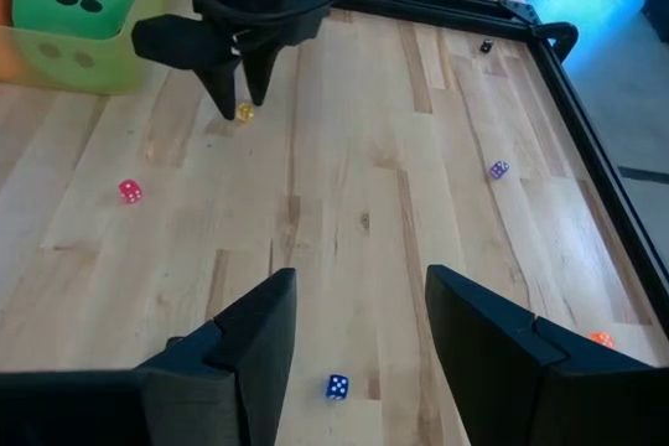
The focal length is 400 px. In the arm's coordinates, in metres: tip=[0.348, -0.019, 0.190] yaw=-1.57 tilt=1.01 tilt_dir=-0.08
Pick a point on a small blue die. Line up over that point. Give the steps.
Small blue die: pixel (337, 390)
Where the gripper would land: (305, 426)
Error right in the picture ≈ 0.020 m
Error up in the picture ≈ 0.021 m
Picture right, in the arm's axes = (cos(yaw), sin(yaw)) = (cos(-1.57), sin(-1.57)) = (0.001, -1.000)
Picture up, in the arm's axes = (-sin(yaw), cos(yaw)) = (1.000, 0.001)
Move = error right × picture right + error up × picture up = 0.020 × (0.001, -1.000) + 0.021 × (1.000, 0.001) = (0.021, -0.020) m
New position = tip + move = (0.348, -0.019) + (0.021, -0.020) = (0.369, -0.039) m
Length of the move = √(0.021² + (-0.020)²) = 0.029 m
Lined up to begin with (within 0.02 m)? 0.029 ≥ 0.02, so no
